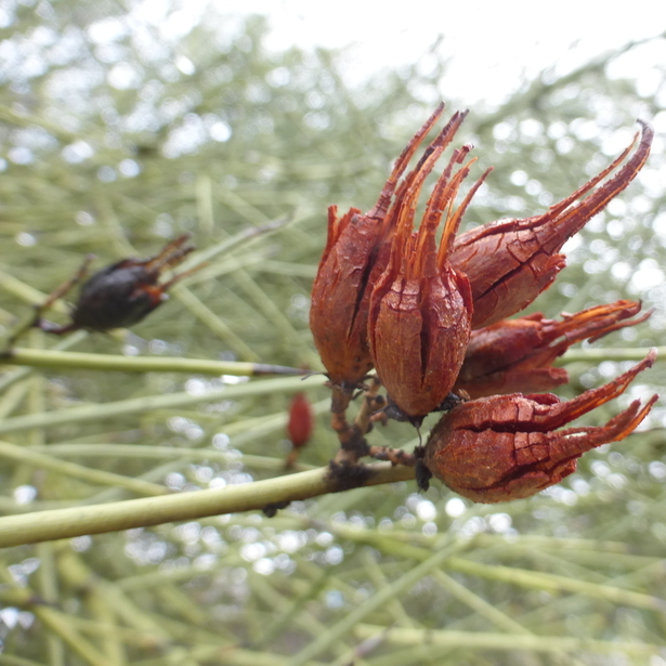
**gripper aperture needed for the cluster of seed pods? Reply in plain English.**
A grasp on the cluster of seed pods requires a jaw opening of about 2.6 cm.

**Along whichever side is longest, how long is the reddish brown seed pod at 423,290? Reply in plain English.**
The estimate for the length of the reddish brown seed pod at 423,290 is 2.2 cm.

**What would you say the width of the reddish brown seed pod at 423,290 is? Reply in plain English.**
The real width of the reddish brown seed pod at 423,290 is roughly 0.7 cm.

